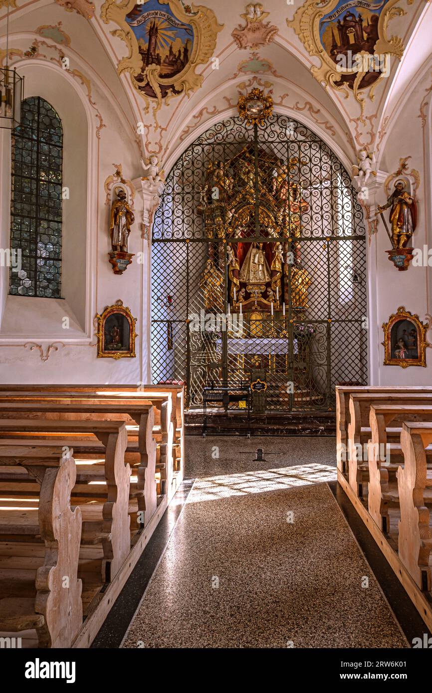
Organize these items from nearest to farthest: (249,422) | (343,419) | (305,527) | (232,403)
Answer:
(305,527)
(343,419)
(249,422)
(232,403)

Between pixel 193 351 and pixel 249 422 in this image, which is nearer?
pixel 249 422

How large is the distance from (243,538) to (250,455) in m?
3.12

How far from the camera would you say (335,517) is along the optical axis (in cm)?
425

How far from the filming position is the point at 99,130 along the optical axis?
961 cm

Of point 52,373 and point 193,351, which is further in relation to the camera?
point 193,351

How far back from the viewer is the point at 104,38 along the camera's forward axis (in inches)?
340

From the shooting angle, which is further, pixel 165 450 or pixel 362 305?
pixel 362 305

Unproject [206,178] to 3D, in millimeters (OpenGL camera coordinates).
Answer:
(-209, 3810, -11047)

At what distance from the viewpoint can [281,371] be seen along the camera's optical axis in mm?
10781

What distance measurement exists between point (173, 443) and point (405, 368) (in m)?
5.61

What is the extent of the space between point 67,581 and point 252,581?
1.35m

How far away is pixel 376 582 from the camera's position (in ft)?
9.88

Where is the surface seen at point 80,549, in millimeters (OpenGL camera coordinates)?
(-849, -1270, -3051)

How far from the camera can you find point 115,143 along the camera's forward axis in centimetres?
973

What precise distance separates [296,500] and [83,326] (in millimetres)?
6117

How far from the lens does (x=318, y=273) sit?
12.2 metres

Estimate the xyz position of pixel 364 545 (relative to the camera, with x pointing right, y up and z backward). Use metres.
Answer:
(1.10, -1.47, -3.60)

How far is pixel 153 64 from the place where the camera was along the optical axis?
30.1 feet

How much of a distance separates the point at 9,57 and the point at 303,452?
8618 millimetres

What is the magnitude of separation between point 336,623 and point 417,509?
2.42 feet

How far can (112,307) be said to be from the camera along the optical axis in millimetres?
9562
